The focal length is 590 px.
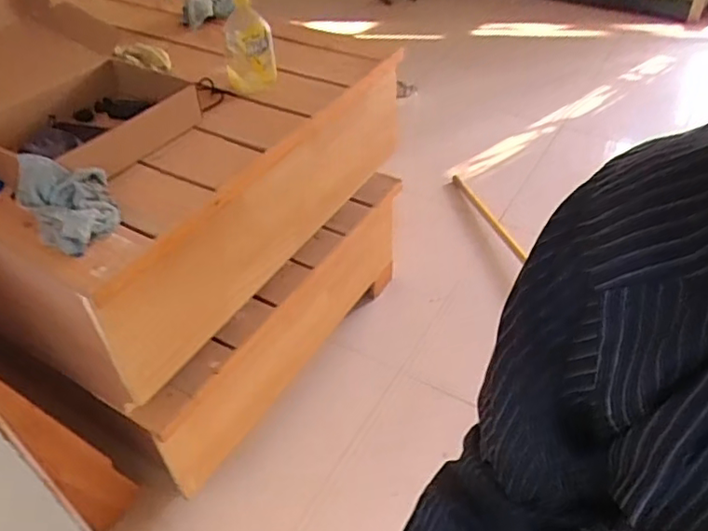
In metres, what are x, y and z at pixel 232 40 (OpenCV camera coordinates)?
(-0.234, -0.434, 1.150)

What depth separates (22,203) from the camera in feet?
3.162

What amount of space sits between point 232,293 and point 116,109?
443 millimetres

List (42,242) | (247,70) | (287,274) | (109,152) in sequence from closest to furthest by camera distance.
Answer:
(42,242) → (109,152) → (247,70) → (287,274)

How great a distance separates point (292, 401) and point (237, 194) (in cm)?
67.9

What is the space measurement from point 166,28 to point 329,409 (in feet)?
3.439

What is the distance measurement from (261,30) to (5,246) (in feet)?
2.013

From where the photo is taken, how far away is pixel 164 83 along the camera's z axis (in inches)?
48.31

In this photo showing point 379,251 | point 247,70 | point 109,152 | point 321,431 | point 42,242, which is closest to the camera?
point 42,242

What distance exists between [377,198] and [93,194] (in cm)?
83.5

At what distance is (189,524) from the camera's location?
1.350 meters

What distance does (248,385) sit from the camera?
135.7 cm

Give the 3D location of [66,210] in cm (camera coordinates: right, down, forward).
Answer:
(-45.5, -8.8, 94.6)

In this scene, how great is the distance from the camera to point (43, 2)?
130.7 centimetres

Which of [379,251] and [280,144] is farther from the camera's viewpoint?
[379,251]

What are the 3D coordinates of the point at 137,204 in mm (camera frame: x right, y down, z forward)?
(-372, -105, 1024)

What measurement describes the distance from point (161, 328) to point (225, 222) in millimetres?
223

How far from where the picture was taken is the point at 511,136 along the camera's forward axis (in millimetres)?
2521

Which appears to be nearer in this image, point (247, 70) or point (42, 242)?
point (42, 242)

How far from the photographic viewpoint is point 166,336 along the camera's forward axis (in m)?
1.091

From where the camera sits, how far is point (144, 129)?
1.081 metres

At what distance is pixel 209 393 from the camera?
1.219 meters
